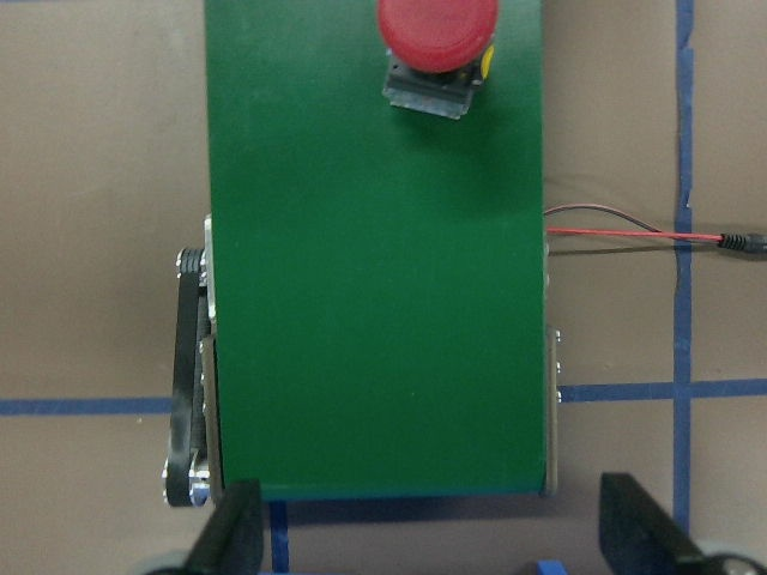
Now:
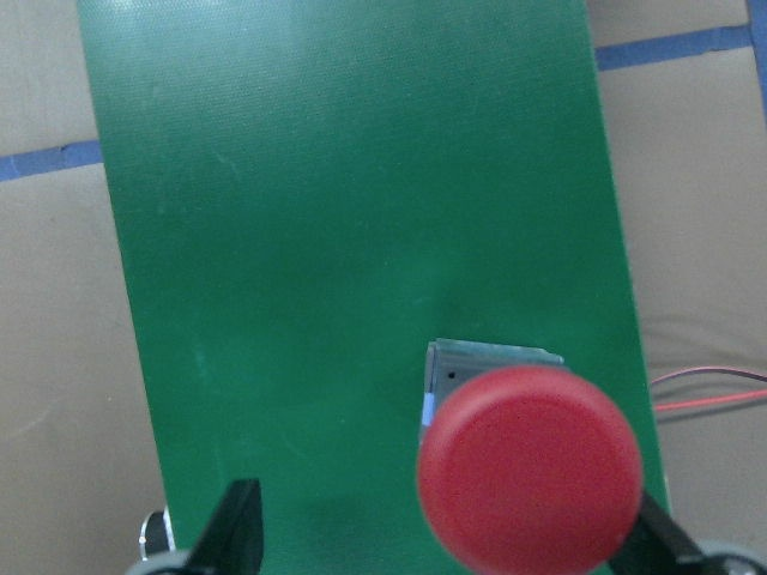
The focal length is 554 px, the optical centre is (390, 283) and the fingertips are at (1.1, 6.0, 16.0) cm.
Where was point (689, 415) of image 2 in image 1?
[583, 251]
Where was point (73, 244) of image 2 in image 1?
[149, 55]
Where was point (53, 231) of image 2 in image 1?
[135, 42]
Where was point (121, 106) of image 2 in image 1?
out of view
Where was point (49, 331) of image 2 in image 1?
[120, 119]
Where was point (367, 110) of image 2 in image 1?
out of view
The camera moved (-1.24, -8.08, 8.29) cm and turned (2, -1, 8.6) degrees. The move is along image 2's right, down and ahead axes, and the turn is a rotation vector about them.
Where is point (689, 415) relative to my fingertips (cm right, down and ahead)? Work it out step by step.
Match in image 1: (583, 251)
Lens distortion: small
Corrected for the turn = (583, 251) rotated by (-2, 1, -8.6) degrees = (588, 241)
Shift in y = 241 - 415 = -174 px
Pixels from centre = 241 - 283 = -42 px
Depth = (focal length × move down - pixels from centre × move ahead) / shift = (554 × (-8.08) - (-42) × 8.29) / (-174) = (-4476.32 - (-348.18)) / (-174) = -4128.14 / (-174) = 23.7 cm
Right of the camera = (x - centre x) × depth / focal length = (689 - 390) × 23.7 / 554 = 12.8 cm
Down from the camera = (y - centre y) × depth / focal length = (415 - 283) × 23.7 / 554 = 5.6 cm
From the fingertips = (right, down, depth) - fingertips = (12.8, 5.6, 23.7) - (1.1, 6.0, 16.0) = (11.7, -0.4, 7.7) cm
Between the fingers? no
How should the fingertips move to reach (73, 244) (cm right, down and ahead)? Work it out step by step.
Match in image 1: (149, 55)
Lens distortion: small
Corrected for the turn = (149, 55) rotated by (-2, 1, -8.6) degrees = (134, 116)
Shift in y = 116 - 244 = -128 px
Pixels from centre = 116 - 283 = -167 px
Depth = (focal length × move down - pixels from centre × move ahead) / shift = (554 × (-8.08) - (-167) × 8.29) / (-128) = (-4476.32 - (-1384.43)) / (-128) = -3091.89 / (-128) = 24.2 cm
Right of the camera = (x - centre x) × depth / focal length = (73 - 390) × 24.2 / 554 = -13.8 cm
Down from the camera = (y - centre y) × depth / focal length = (244 - 283) × 24.2 / 554 = -1.7 cm
From the fingertips = (right, down, depth) - fingertips = (-13.8, -1.7, 24.2) - (1.1, 6.0, 16.0) = (-14.9, -7.7, 8.2) cm
Between the fingers? no
